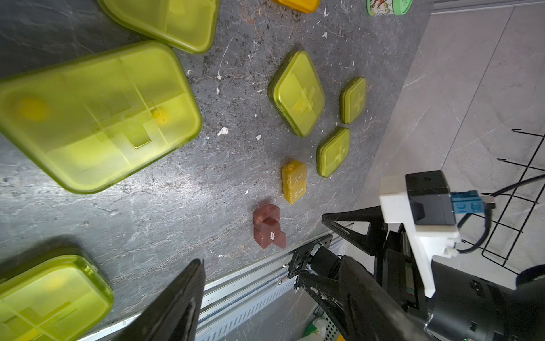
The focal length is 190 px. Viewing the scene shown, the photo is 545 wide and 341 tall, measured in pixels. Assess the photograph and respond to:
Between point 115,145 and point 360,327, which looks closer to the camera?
point 360,327

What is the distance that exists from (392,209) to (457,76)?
27.47 inches

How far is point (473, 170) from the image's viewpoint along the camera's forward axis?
21.44 inches

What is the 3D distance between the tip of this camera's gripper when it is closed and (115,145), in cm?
12.0

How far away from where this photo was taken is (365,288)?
74 mm

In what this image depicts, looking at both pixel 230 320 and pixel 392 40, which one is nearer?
pixel 230 320

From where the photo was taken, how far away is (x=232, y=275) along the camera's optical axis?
29.4 cm

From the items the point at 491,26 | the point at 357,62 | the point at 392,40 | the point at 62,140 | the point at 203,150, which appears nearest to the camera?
the point at 62,140

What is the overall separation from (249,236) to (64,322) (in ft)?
0.634

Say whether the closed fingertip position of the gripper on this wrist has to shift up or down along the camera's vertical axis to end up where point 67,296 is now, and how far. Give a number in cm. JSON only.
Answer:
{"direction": "down", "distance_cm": 3.7}

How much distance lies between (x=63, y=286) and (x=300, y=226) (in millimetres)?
351

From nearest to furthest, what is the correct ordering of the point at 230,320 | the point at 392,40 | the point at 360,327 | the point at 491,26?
1. the point at 360,327
2. the point at 230,320
3. the point at 392,40
4. the point at 491,26

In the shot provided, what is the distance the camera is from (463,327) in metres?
0.149

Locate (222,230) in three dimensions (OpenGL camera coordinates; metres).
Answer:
(-0.063, -0.081, -0.247)

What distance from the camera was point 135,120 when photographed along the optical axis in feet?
0.410

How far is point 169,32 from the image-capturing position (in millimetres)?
126

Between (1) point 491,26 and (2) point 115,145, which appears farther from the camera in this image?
(1) point 491,26

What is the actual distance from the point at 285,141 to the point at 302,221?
0.200 m

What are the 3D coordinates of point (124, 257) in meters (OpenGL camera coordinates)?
(-0.132, -0.079, -0.171)

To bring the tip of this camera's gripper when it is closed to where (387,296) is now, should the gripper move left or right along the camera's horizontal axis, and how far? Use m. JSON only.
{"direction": "right", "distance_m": 0.044}

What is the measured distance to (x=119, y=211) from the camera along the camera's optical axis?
15.6cm

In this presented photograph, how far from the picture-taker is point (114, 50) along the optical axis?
0.370 feet

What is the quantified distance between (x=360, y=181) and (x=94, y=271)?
646 millimetres

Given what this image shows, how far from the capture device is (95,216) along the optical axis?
14.6 cm

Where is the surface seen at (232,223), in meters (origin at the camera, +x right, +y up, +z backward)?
(-0.052, -0.076, -0.256)

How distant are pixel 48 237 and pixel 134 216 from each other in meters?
0.049

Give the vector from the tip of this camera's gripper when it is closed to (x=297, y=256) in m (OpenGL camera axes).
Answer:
(0.057, -0.144, -0.330)
